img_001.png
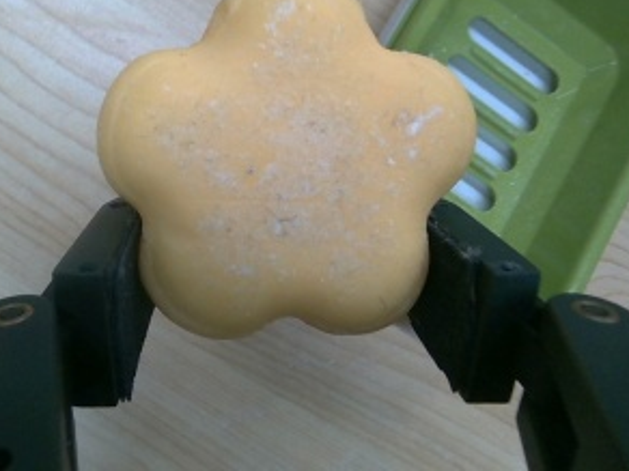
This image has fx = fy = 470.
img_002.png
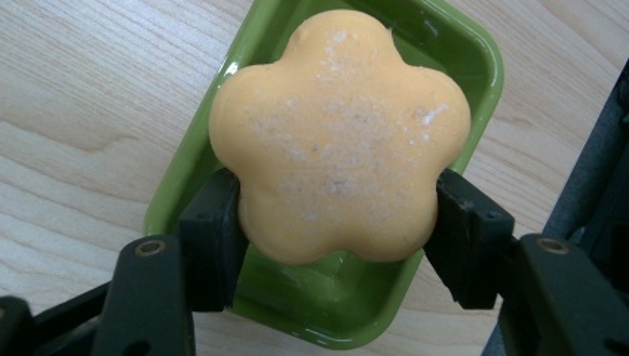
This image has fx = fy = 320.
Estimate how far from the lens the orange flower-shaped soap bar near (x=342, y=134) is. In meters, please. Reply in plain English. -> Roughly 0.069 m from the viewpoint.
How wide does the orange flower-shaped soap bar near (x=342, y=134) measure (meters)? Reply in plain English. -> 0.060 m wide.
